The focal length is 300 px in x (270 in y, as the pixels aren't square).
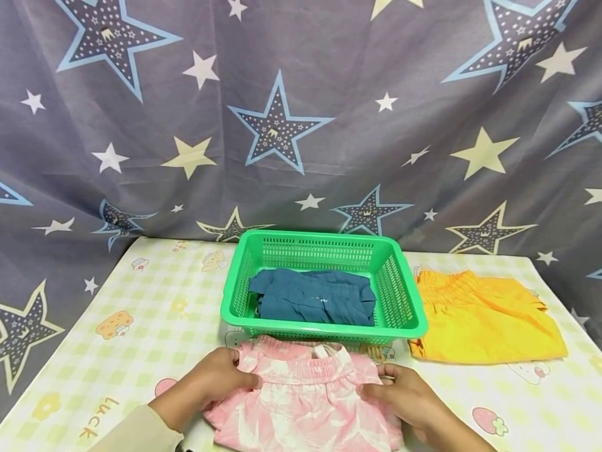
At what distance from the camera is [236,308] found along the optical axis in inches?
22.05

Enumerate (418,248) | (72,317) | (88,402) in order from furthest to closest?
(418,248)
(72,317)
(88,402)

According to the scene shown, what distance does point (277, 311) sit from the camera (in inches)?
21.75

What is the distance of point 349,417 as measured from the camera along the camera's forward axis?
458 millimetres

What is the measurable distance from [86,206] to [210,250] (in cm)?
30.4

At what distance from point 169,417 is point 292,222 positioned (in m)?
0.493

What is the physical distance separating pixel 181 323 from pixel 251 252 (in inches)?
8.57

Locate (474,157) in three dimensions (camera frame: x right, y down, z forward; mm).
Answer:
(353, -155, 659)

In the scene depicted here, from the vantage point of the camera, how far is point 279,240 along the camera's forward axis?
715 mm

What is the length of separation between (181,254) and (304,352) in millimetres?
418

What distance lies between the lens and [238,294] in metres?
0.583

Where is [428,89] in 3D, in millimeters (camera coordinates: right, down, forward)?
(203, -243, 510)

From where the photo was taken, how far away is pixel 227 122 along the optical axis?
0.582 metres

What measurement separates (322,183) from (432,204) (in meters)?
0.282

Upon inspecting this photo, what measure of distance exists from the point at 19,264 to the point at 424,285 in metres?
0.767

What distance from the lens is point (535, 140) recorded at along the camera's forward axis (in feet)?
1.934

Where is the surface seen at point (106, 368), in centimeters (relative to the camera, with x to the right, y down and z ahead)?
(-34.9, 28.3, 51.8)

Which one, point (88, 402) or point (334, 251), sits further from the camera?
point (334, 251)

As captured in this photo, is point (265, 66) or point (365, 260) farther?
point (365, 260)

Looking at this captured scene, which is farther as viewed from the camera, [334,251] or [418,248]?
[418,248]

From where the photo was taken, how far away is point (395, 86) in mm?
520

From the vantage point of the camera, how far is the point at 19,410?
1.480ft

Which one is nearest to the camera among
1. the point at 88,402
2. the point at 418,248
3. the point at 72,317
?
the point at 88,402
